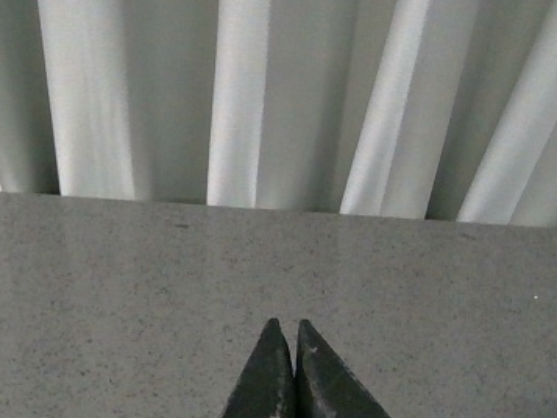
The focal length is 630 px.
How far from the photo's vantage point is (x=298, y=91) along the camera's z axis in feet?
1.894

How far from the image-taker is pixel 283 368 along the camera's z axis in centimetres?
8.5

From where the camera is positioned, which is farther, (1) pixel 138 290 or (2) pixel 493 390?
(1) pixel 138 290

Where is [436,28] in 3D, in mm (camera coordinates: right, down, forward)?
(128, -148, 524)

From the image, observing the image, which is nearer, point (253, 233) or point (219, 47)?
point (219, 47)

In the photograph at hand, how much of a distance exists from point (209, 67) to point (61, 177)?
0.640 feet

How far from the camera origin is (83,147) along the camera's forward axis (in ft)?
1.973

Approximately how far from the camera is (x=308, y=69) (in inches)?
22.32

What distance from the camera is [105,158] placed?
608mm

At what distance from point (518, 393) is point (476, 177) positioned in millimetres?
244

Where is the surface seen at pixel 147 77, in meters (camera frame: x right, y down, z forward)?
(-0.123, -0.123, 0.573)

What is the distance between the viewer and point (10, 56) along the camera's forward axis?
56.3 centimetres

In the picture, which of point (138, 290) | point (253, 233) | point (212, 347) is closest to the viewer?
point (212, 347)

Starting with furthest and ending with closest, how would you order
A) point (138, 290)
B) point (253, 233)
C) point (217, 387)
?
point (253, 233)
point (138, 290)
point (217, 387)

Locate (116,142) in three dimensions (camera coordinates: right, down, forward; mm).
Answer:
(-158, -65, 595)

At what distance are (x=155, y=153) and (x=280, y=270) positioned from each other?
7.18 inches

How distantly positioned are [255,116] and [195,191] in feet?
0.415

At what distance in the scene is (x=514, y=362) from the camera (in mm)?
483

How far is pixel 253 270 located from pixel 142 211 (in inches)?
5.70

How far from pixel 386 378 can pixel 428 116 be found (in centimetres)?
24.6

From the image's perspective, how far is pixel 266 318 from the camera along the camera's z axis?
50.1 cm

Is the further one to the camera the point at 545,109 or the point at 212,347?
the point at 545,109

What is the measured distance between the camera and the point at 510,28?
55.7 centimetres
